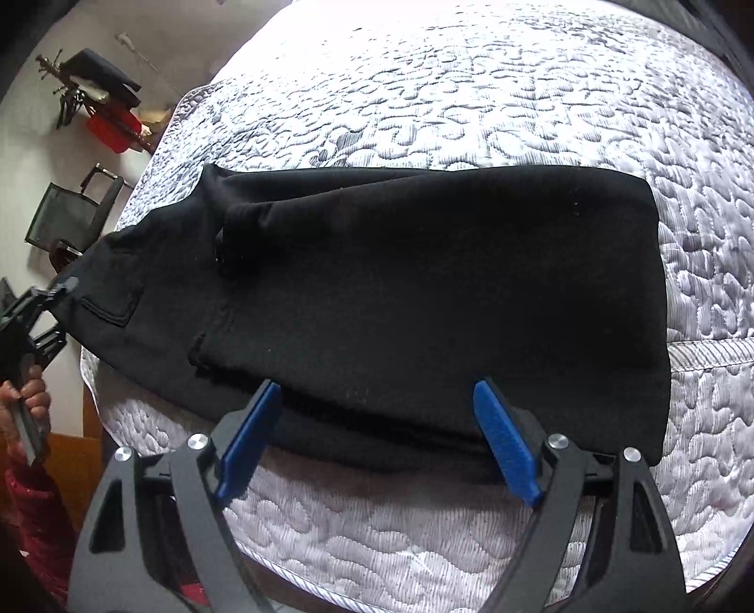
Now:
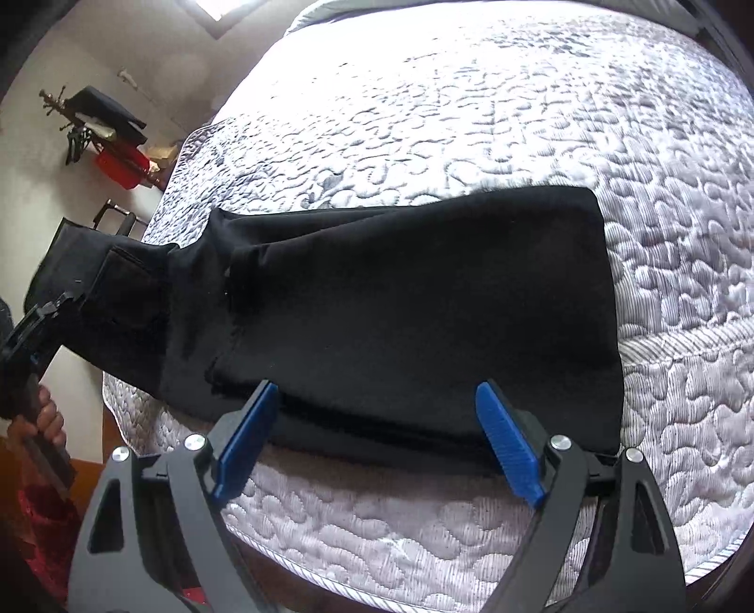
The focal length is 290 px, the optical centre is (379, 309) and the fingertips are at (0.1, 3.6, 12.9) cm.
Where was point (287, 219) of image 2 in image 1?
[296, 176]
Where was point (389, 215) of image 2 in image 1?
[421, 178]
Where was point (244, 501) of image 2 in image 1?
[237, 505]
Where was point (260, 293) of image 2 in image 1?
[258, 262]
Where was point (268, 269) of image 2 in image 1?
[271, 230]
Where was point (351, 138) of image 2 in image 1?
[371, 97]
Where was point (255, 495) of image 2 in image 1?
[248, 499]
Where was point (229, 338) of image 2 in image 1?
[219, 313]
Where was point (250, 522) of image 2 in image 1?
[243, 528]
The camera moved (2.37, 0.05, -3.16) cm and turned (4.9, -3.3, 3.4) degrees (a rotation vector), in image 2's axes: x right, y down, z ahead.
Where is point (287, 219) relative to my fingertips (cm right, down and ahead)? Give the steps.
Same point in image 1: (296, 176)
Lens distortion: too large to triangulate
Depth by eye ~ 22.7 cm
Right of the camera ~ -7.7 cm
Down from the camera ~ -7.6 cm
Offset = (right, down, depth) - fingertips = (-7.7, -7.6, 22.7) - (0.1, 3.6, 12.9) = (-7.8, -11.2, 9.8) cm
Would the fingertips close on that exact spot? no
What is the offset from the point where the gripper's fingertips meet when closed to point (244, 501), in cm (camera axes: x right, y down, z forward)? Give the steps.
Same point in image 1: (237, 505)
Lens distortion: large, but it has little effect on this depth
Corrected for the turn = (237, 505) rotated by (-4.9, 3.3, -3.4) degrees = (262, 546)
Parallax in y = 546 - 501 = 45 px
Pixels from centre = 546 - 309 = 237 px
Depth = (focal length * move down - pixels from centre * move ahead) / parallax = (290 * 0.05 - 237 * (-3.16)) / 45 = (14.5 - (-748.92)) / 45 = 763.42 / 45 = 17.0 cm
Right of the camera ~ -10.4 cm
Down from the camera ~ 14.8 cm
Offset = (right, down, depth) - fingertips = (-10.4, 14.8, 17.0) - (0.1, 3.6, 12.9) = (-10.5, 11.2, 4.1) cm
Would the fingertips close on that exact spot? no
